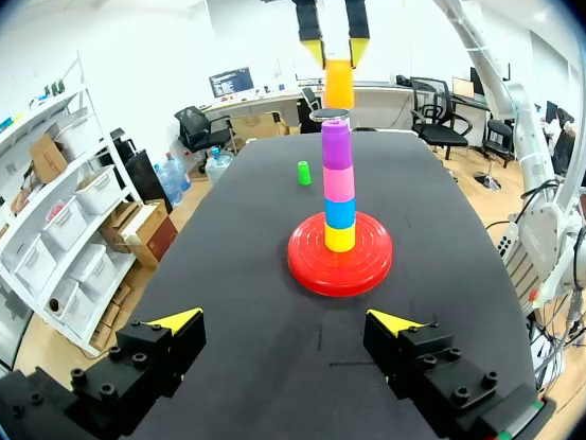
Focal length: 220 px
From the lens, point (188, 283) is about 14.7 inches away.
Depth-wise, of point (163, 262) and point (170, 350), the nearer is point (170, 350).
Point (373, 393) lies at roughly 7.2 inches from the camera.
